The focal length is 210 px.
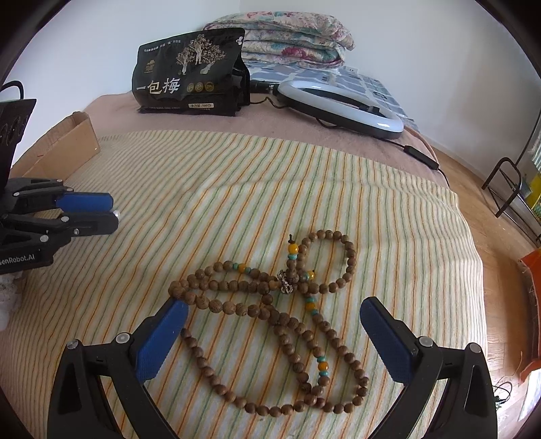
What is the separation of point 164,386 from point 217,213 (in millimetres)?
130

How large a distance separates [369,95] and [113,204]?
0.81 metres

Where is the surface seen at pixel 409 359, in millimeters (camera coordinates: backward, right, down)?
(-55, 52, 47)

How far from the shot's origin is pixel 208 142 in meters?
0.22

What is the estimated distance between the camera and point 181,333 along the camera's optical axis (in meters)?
0.10

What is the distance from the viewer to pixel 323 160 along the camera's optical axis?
0.690 feet

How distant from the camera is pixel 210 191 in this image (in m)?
0.17

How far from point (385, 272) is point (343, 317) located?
0.05 metres

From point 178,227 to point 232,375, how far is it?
0.11 metres

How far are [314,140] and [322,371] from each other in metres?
0.25

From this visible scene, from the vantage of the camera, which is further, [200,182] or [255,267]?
[200,182]

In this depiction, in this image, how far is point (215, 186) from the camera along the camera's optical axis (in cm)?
17.5

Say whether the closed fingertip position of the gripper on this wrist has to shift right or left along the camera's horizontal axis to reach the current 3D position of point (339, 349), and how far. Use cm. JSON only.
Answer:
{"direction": "right", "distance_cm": 3.8}

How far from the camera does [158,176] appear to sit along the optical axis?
18.2cm

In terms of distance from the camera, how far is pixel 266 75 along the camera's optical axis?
56.3 centimetres

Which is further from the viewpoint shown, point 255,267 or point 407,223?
point 407,223

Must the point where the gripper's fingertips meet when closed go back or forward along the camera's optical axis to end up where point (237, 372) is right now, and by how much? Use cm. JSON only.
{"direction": "back", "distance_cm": 3.3}

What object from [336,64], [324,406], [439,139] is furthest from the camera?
[439,139]

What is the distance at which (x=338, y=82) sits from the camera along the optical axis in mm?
598

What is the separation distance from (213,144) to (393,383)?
0.28 meters

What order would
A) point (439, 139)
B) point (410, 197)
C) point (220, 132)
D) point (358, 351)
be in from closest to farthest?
point (358, 351) → point (410, 197) → point (220, 132) → point (439, 139)

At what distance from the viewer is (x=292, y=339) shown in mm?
107

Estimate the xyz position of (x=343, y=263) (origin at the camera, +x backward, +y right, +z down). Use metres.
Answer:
(-0.139, 0.050, 0.020)

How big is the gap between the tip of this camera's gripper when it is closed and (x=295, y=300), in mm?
16

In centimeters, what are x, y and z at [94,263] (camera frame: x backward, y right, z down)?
(-12.3, -14.5, 2.3)

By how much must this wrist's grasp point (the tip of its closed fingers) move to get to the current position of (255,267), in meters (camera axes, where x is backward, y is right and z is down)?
(-0.006, -0.012, -0.015)

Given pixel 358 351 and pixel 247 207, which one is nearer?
pixel 358 351
